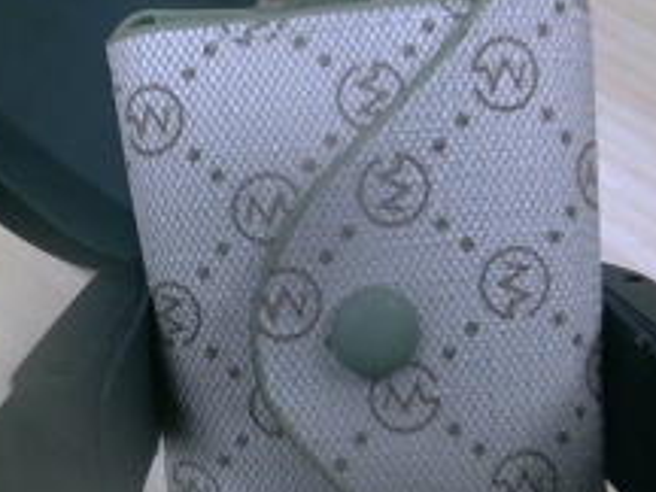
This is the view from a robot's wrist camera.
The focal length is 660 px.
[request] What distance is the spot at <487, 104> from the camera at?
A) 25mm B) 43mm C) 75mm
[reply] C)
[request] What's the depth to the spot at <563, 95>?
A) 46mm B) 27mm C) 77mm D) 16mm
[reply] C)
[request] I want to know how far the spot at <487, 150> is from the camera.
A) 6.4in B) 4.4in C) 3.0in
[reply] C)
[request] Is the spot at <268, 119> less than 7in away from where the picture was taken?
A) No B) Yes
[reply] B)
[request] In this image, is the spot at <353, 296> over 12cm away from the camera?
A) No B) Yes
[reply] A)
